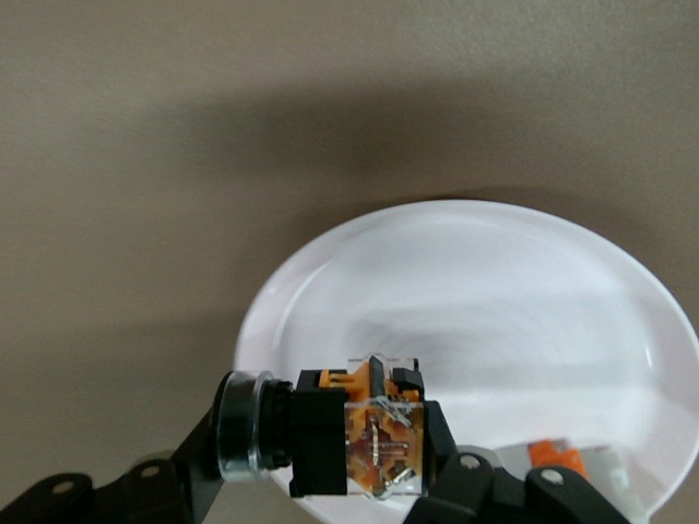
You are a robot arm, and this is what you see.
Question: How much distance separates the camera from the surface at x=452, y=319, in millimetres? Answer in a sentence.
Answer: Along the camera's viewing axis, the surface at x=452, y=319 is 172 millimetres out.

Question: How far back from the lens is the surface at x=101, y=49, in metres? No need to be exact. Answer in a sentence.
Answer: The distance between the lens and the surface at x=101, y=49 is 0.16 metres.

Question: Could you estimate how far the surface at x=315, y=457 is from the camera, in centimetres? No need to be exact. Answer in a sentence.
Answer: From the lens, the surface at x=315, y=457 is about 13 centimetres away.

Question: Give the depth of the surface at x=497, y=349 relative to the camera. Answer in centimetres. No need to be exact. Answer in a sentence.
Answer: The surface at x=497, y=349 is at a depth of 17 centimetres.

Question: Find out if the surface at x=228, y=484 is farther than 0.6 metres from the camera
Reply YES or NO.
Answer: NO

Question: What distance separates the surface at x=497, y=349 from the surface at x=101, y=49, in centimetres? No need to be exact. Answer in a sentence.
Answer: The estimated distance from the surface at x=101, y=49 to the surface at x=497, y=349 is 20 centimetres.

